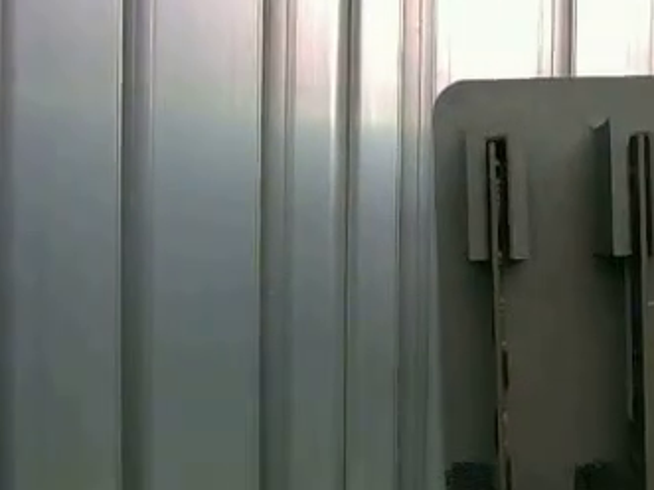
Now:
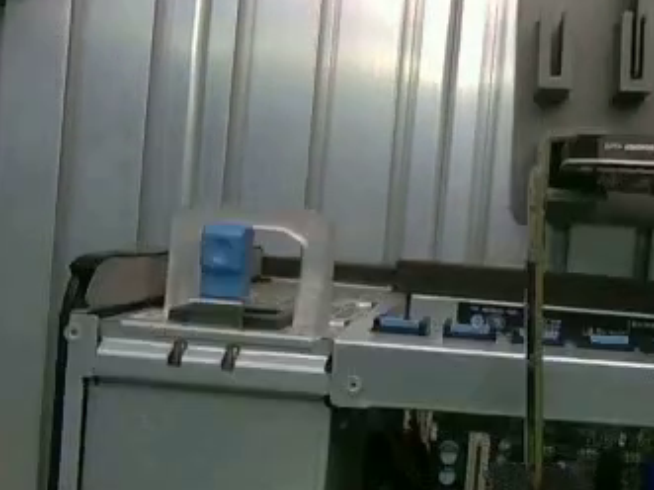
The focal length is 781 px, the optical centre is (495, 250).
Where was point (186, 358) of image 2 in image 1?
out of view
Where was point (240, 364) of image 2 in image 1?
out of view
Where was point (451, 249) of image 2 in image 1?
out of view
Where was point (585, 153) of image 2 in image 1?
out of view
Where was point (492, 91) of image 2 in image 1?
out of view
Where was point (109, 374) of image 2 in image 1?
out of view
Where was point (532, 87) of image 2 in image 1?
out of view
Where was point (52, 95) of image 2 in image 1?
out of view
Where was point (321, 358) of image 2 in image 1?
out of view
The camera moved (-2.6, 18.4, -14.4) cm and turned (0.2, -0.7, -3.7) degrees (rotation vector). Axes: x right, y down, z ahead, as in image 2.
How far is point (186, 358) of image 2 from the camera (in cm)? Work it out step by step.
In image 1: out of view, so can't triangulate
Depth by eye ≈ 20.6 cm
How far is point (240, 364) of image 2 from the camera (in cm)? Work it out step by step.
In image 1: out of view, so can't triangulate
Depth by eye ≈ 20.7 cm
